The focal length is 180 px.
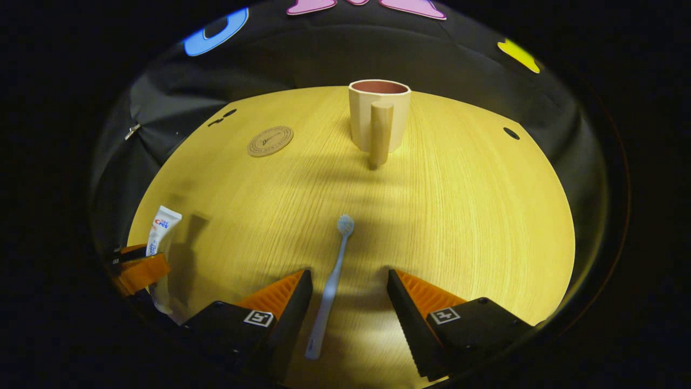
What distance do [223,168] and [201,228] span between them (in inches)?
5.14

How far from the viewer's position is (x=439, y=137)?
0.834 ft

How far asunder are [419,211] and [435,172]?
75 mm

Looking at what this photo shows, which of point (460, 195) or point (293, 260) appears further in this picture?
point (460, 195)

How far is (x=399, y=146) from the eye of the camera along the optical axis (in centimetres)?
24.2

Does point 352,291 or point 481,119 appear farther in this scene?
point 481,119

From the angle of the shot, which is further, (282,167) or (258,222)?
(282,167)

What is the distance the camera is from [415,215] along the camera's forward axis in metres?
0.181

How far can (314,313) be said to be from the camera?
0.131m

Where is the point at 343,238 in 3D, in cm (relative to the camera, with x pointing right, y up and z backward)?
(-0.3, -4.5, -17.3)

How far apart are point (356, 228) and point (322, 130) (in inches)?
8.26

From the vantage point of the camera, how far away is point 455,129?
268 millimetres

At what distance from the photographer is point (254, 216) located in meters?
0.196

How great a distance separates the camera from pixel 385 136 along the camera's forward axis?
0.543 ft

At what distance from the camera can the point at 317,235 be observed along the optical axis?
179mm

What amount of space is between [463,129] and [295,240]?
37.9 cm

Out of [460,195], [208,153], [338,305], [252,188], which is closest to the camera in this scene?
[338,305]

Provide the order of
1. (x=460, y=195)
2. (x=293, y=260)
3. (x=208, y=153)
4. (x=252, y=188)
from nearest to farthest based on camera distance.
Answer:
(x=293, y=260) → (x=460, y=195) → (x=252, y=188) → (x=208, y=153)

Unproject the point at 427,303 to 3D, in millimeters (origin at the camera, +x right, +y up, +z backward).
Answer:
(50, -73, -80)

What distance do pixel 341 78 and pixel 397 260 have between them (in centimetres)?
53.1

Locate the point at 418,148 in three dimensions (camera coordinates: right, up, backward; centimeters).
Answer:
(11.0, 8.8, -24.0)

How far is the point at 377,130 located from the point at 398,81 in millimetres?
378

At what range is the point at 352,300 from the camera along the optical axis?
0.137 meters
